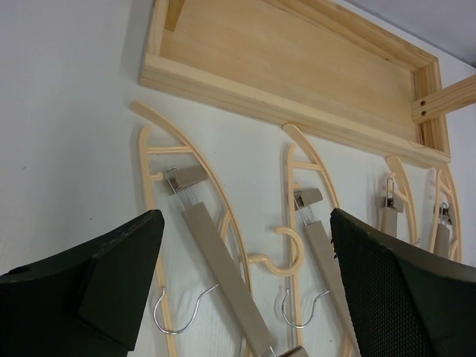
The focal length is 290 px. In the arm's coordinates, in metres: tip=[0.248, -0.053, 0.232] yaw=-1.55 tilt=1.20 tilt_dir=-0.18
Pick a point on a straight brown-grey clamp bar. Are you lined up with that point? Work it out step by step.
Straight brown-grey clamp bar: at (247, 315)
Going straight down, the gripper lands at: (163, 242)
Gap right in the image ~ 0.095 m
Gap up in the image ~ -0.081 m
Image right, in the arm's axes = (cos(yaw), sin(yaw)) = (cos(-1.55), sin(-1.55)) = (0.021, -1.000)
Image up, in the arm's axes = (-sin(yaw), cos(yaw)) = (1.000, 0.021)
Move = gap right * image right + gap up * image up = 0.095 * (0.021, -1.000) + (-0.081) * (1.000, 0.021) = (-0.079, -0.097) m
Target = tip + move = (0.248, -0.053) + (-0.079, -0.097) = (0.169, -0.150) m
Length of the move = sqrt((-0.079)**2 + (-0.097)**2) = 0.125 m
Lined up (within 0.02 m)? 0.125 >= 0.02, so no
